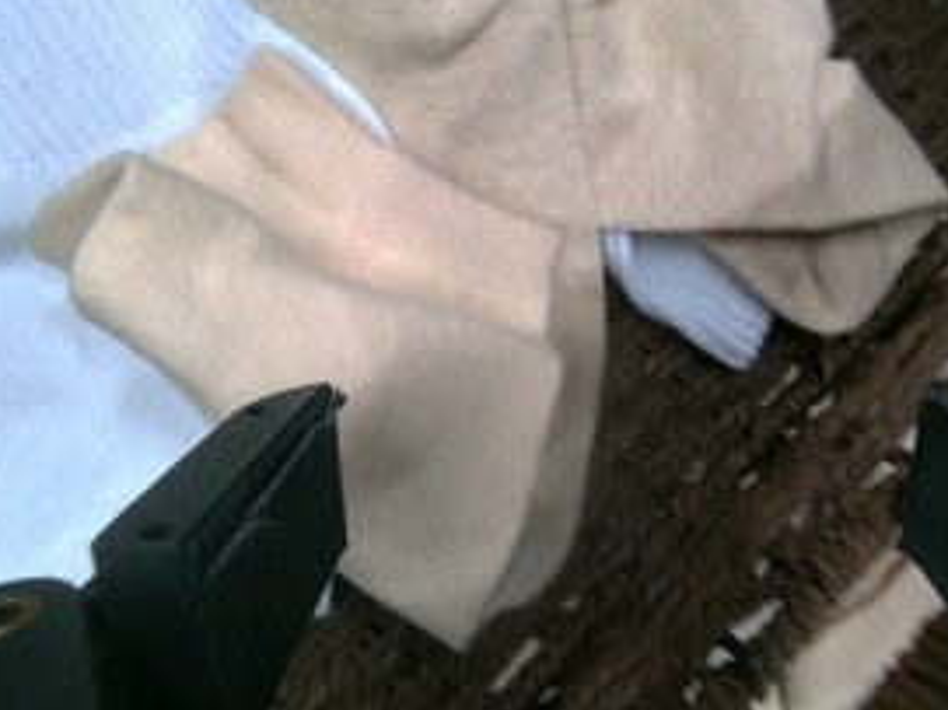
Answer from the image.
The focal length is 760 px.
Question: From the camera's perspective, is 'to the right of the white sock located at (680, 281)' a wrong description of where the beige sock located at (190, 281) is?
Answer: yes

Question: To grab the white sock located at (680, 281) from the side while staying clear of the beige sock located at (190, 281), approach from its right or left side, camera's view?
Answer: right

